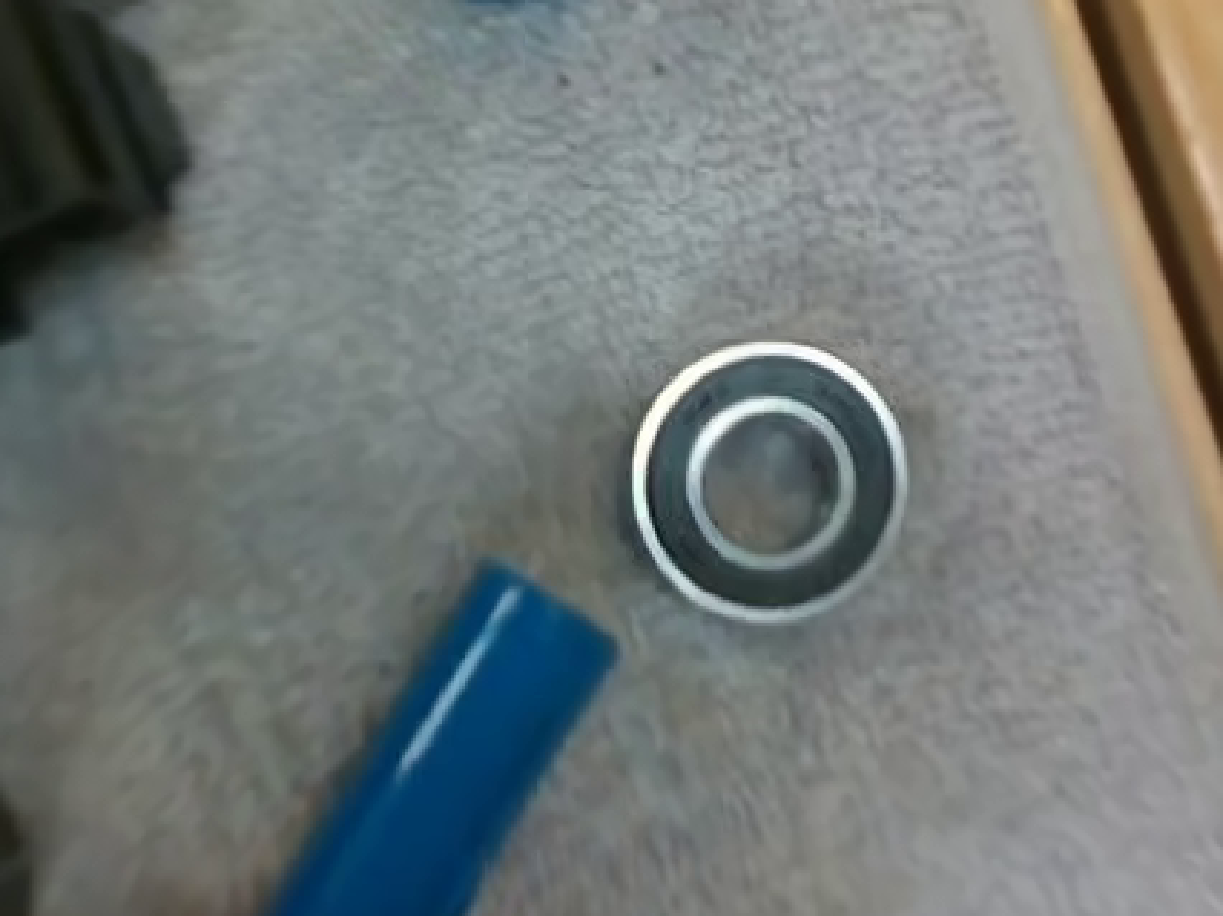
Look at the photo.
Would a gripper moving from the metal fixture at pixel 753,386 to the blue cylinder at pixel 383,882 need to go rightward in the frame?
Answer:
no
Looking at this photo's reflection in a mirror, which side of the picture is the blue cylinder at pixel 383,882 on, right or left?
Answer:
right
